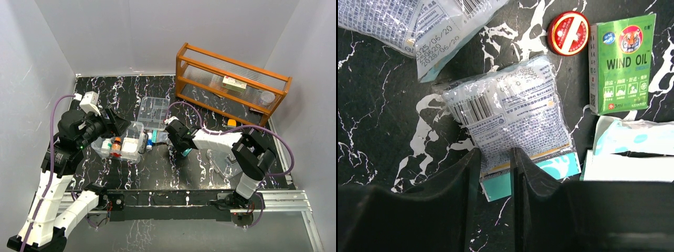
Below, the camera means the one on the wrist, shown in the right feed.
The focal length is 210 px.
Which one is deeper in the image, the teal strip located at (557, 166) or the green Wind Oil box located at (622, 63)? The teal strip
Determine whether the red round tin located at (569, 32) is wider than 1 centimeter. Yes
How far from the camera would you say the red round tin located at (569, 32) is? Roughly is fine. Approximately 12 centimeters
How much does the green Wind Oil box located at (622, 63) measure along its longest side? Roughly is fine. Approximately 5 centimeters
